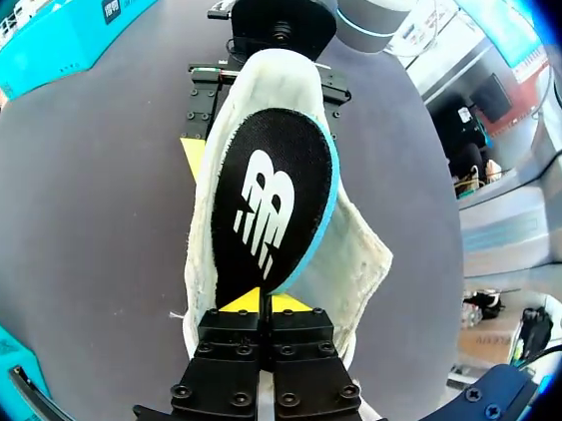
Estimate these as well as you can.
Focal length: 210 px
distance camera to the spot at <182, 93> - 7.7 inches
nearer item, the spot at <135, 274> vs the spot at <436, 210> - the spot at <135, 274>
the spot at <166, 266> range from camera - 6.0 inches
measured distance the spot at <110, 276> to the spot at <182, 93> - 8.2 inches
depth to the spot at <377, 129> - 10.4 inches
